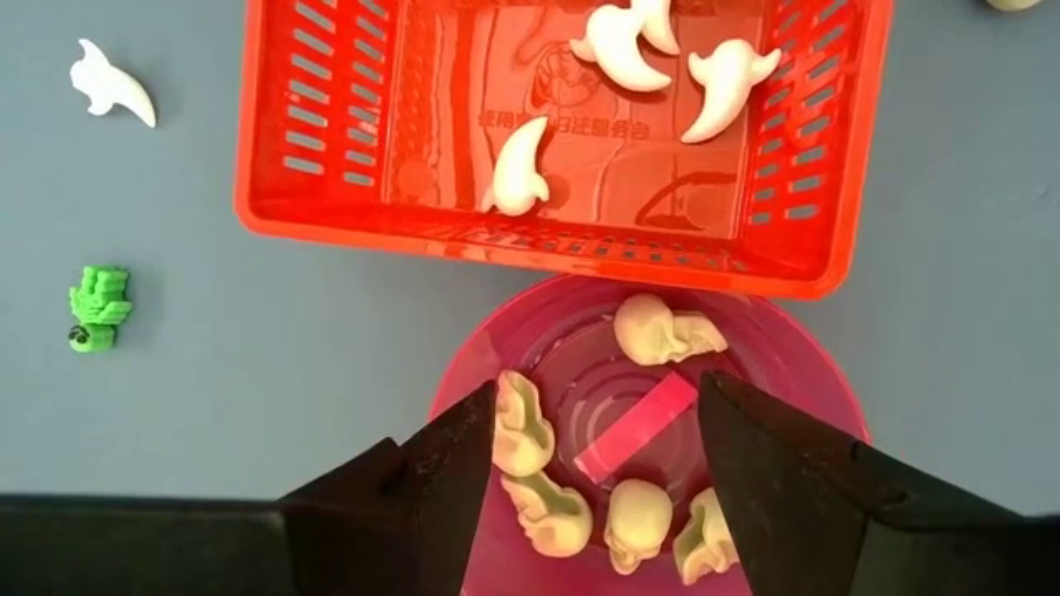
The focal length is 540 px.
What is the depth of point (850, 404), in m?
0.13
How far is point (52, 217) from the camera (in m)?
0.22
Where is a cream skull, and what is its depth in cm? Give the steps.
Pixel: (641, 505)
Edge pixels: (607, 522), (666, 534)
Span in pixels = √((666 − 607)² + (534 − 522)²) = 60 px
Real span ≈ 1.9 cm
Depth = focal length × real span ÷ span in pixels = 540 × 1.9 ÷ 60 = 17.1 cm
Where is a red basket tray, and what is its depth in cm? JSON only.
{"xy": [395, 85], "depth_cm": 18.6}
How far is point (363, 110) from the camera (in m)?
0.18
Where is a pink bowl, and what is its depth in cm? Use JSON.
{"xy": [547, 338], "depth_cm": 18.3}
